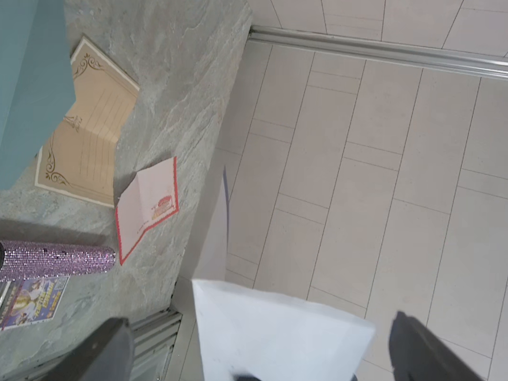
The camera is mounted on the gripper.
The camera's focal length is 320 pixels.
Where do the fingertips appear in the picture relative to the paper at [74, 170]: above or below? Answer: below
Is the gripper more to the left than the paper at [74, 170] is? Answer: no
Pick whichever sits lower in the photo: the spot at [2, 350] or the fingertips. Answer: the spot at [2, 350]
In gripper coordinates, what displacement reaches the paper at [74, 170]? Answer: left: 9.4 inches, down: 4.8 inches, forward: 11.3 inches
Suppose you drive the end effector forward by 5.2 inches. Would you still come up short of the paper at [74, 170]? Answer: yes
